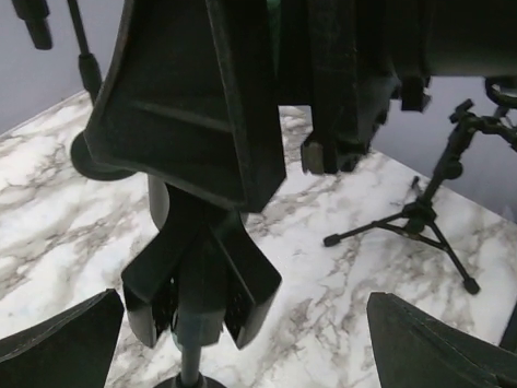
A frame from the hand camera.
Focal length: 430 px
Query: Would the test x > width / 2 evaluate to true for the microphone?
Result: no
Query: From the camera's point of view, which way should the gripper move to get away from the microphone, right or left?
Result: right
